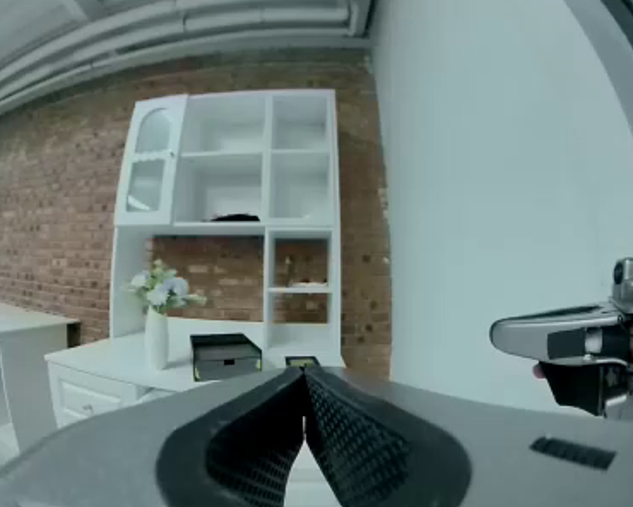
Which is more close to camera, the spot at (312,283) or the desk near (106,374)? desk near (106,374)
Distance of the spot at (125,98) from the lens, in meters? 1.31
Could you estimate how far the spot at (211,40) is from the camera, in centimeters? 123
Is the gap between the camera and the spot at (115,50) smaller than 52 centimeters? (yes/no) no
